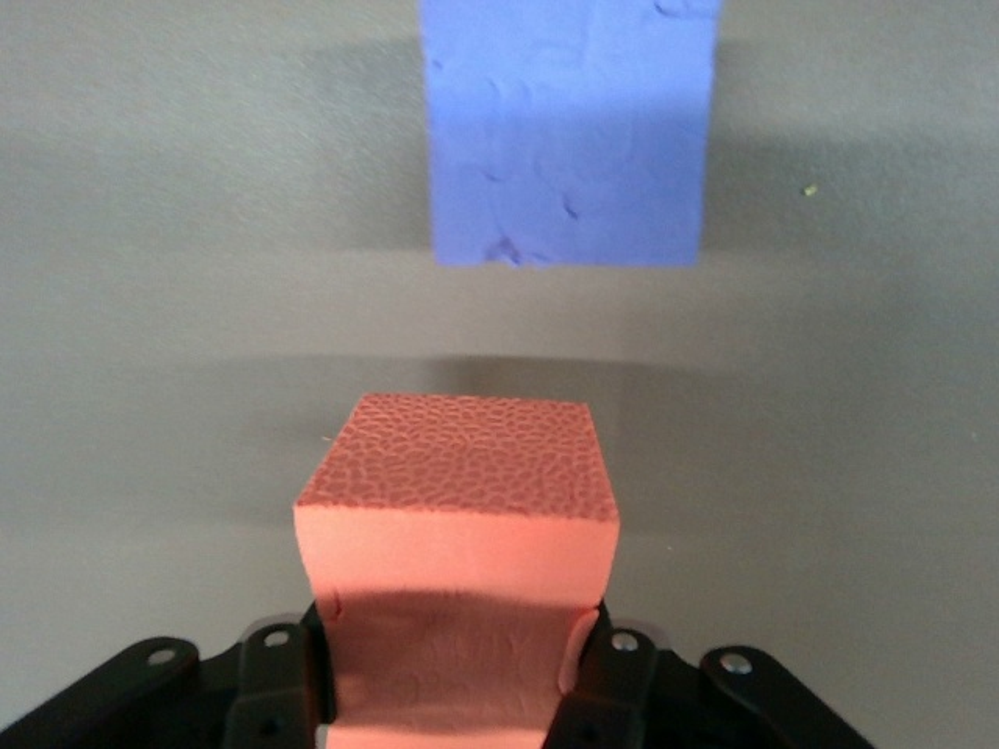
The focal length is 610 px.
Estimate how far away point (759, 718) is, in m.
0.094
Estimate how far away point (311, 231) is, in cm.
19.8
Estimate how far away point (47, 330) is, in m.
0.213
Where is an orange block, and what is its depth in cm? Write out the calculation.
Position in the image: (456, 518)
Endpoints: (306, 571), (609, 571)
Apparent size = 609 - 306 = 303 px
Actual size ~ 5.8 cm
Depth = focal length * actual size / apparent size = 610 * 5.8 / 303 = 11.7 cm
